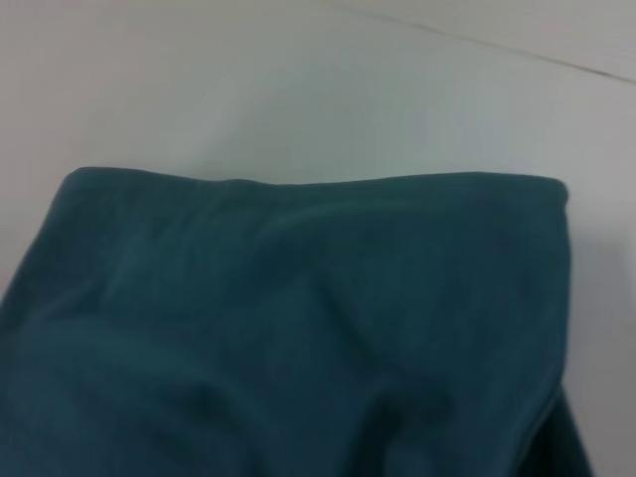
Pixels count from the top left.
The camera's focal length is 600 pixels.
Operator: How far away from the viewer does the surface at (63, 266) sit (cm)? Leave out the unit.
Robot: 33.6
Operator: how far between the surface at (419, 47) and the surface at (55, 47)
I need it in cm. Leave out the unit.
Robot: 27.2
Operator: Checking: how far is the surface at (419, 47) from my camera right now (cm)? Leave out the unit.
Robot: 39.0
